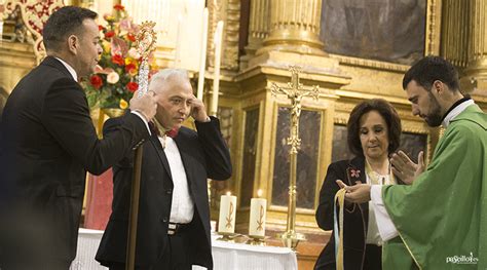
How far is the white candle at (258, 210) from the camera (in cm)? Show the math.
Endpoints: (259, 188), (256, 237)
Real size: about 30.0 cm
Size in the image = sqrt((259 - 256)^2 + (237 - 188)^2) = 49 px
Focal length: about 890 px
Distance = focal length * real size / size in the image = 890 * 30.0 / 49 = 544.9 cm
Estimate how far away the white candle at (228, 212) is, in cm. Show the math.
Endpoints: (229, 191), (226, 232)
Real size: about 25.7 cm
Size in the image = sqrt((229 - 226)^2 + (232 - 191)^2) = 41 px
Distance = focal length * real size / size in the image = 890 * 25.7 / 41 = 557.9 cm
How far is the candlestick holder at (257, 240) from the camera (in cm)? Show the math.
Endpoints: (246, 241), (266, 242)
Real size: about 12.3 cm
Size in the image = sqrt((266 - 246)^2 + (242 - 241)^2) = 20 px
Distance = focal length * real size / size in the image = 890 * 12.3 / 20 = 547.4 cm
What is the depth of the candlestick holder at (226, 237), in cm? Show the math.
Endpoints: (217, 233), (239, 234)
Real size: about 14.1 cm
Size in the image = sqrt((239 - 217)^2 + (234 - 233)^2) = 22 px
Distance = focal length * real size / size in the image = 890 * 14.1 / 22 = 570.4 cm
